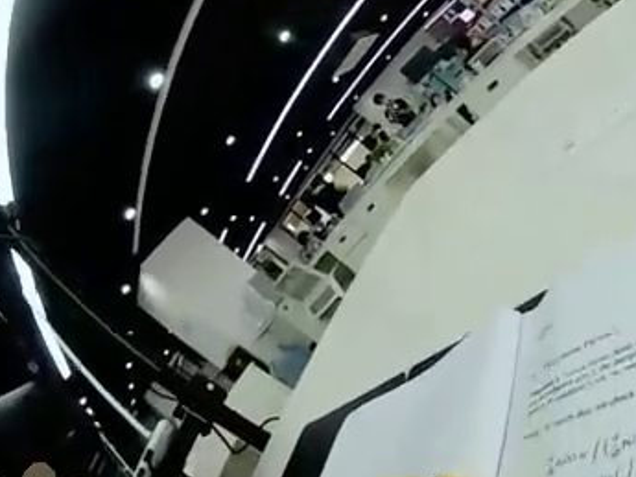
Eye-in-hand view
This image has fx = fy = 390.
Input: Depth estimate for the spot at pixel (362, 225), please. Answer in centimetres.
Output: Approximately 263.9 cm
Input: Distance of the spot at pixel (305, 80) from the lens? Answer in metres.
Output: Approximately 4.976 m
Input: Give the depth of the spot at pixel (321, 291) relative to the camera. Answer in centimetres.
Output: Approximately 319.5 cm
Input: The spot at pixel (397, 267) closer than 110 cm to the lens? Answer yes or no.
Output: Yes
